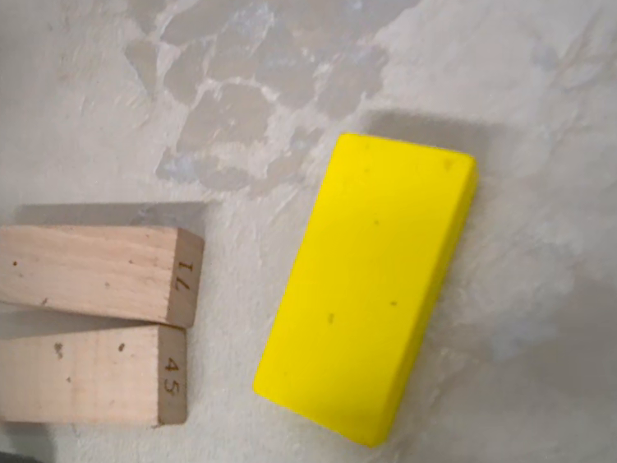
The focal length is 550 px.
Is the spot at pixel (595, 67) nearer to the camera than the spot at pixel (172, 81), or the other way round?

the spot at pixel (595, 67)

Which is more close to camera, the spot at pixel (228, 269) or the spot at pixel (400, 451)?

the spot at pixel (400, 451)

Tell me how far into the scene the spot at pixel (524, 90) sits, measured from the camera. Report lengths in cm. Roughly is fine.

approximately 14 cm

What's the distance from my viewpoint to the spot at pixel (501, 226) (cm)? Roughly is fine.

approximately 14 cm

